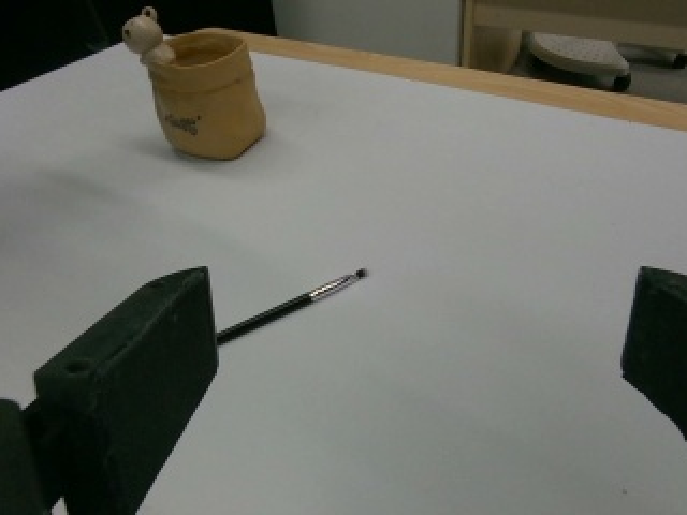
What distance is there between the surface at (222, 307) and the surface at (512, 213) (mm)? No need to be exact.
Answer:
As the crow flies, the surface at (222, 307) to the surface at (512, 213) is 188 mm.
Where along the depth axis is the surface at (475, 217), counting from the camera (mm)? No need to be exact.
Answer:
The surface at (475, 217) appears at a camera distance of 298 mm.
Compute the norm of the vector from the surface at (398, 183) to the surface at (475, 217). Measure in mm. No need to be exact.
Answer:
The 3D distance between the surface at (398, 183) and the surface at (475, 217) comes to 65 mm.
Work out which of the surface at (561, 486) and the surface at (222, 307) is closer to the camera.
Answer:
The nearer to the camera, of the surface at (561, 486) and the surface at (222, 307), is the surface at (561, 486).
